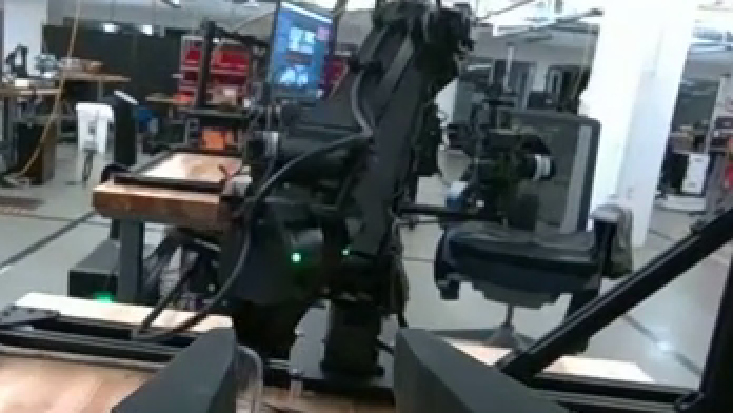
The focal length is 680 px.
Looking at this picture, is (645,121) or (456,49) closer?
(456,49)

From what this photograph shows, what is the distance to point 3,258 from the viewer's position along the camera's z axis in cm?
355.8

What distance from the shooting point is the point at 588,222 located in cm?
336.6

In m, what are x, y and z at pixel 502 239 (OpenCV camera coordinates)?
(0.526, 0.134, 2.830)

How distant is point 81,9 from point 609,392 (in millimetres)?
5262

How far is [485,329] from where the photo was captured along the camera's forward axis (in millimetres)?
3329

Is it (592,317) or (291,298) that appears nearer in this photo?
(291,298)

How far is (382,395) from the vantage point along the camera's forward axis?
2.185 ft

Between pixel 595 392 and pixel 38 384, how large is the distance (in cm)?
56.2

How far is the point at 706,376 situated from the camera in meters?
0.718

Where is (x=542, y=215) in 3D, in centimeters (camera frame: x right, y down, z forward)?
(78.5, 4.9, 327.9)

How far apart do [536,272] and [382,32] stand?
2264mm

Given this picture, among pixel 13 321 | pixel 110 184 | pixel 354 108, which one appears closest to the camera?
pixel 354 108

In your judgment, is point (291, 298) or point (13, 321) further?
point (13, 321)

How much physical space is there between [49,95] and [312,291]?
523.9 cm

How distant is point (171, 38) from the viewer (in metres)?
5.149

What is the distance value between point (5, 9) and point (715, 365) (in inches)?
221.30

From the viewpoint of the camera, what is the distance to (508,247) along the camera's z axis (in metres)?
2.798

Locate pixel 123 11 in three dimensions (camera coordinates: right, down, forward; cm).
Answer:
(-189.8, -152.1, 516.1)

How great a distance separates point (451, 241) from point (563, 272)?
440mm

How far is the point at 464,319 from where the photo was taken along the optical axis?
342.0 cm

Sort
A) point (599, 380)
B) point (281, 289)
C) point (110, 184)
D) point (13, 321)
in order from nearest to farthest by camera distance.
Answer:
point (281, 289), point (13, 321), point (599, 380), point (110, 184)

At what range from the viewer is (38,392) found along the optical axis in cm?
57.1
